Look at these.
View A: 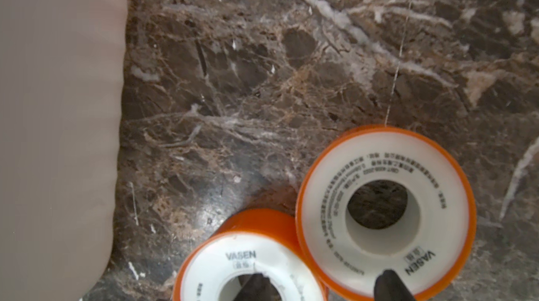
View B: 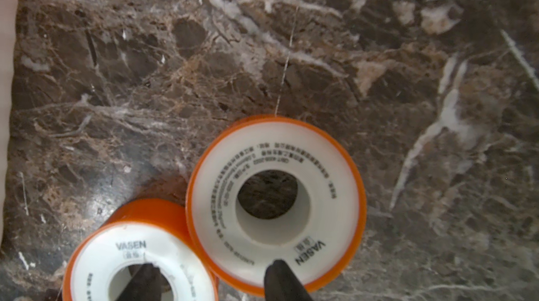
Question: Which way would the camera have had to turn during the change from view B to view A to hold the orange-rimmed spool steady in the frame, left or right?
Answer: right

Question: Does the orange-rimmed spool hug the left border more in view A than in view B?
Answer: no

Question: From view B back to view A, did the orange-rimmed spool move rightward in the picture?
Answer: yes

